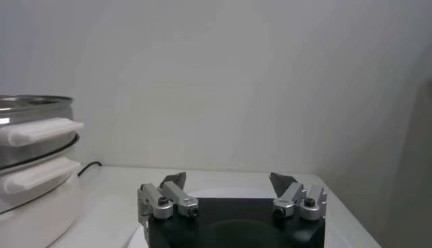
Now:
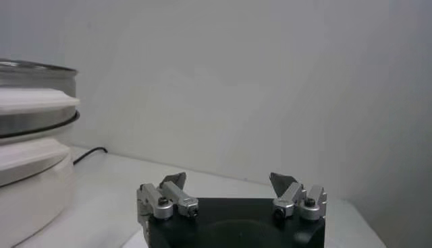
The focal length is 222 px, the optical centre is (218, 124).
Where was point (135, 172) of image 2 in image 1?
[131, 178]
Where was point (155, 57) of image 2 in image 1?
[135, 74]
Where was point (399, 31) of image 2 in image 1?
[334, 30]
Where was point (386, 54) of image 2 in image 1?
[328, 50]
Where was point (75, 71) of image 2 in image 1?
[72, 99]
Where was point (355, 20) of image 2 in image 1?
[299, 24]
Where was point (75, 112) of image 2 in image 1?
[75, 134]
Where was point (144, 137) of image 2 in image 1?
[135, 146]
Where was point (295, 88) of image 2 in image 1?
[259, 86]
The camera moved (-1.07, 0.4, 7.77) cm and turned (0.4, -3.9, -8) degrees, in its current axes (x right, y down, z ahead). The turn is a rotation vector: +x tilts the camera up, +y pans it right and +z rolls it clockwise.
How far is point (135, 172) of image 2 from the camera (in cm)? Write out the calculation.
In image 1: (131, 178)
Lens distortion: small
Corrected for the turn = (131, 178) rotated by (-0.4, 3.9, 8) degrees = (141, 167)
Parallax in x = 141 − 135 = 6 px, too small to triangulate
Depth ≈ 52.0 cm
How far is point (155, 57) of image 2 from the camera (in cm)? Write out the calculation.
In image 1: (135, 74)
Lens distortion: small
Corrected for the turn = (135, 74) rotated by (-0.4, 3.9, 8) degrees = (159, 67)
Parallax in y = 67 − 57 = 10 px
Pixels from centre = 67 − 124 = -57 px
Depth = (focal length × move down − pixels from centre × move ahead) / parallax = (222 × 0.4 − (-57) × 7.77) / 10 = (88.8 − (-442.89)) / 10 = 531.69 / 10 = 53.2 cm
